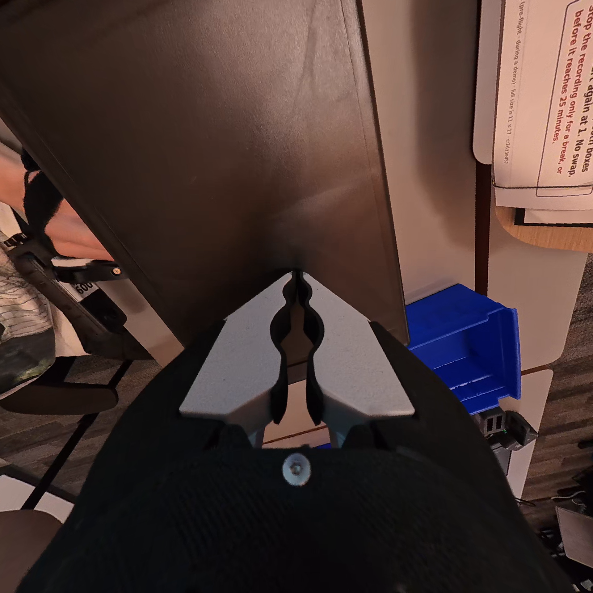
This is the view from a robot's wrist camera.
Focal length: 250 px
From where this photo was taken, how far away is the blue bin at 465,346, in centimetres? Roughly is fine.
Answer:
It's about 49 centimetres away.
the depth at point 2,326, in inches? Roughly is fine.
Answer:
I'd say 11 inches.
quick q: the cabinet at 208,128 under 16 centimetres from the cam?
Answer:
yes
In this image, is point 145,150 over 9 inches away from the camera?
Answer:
no
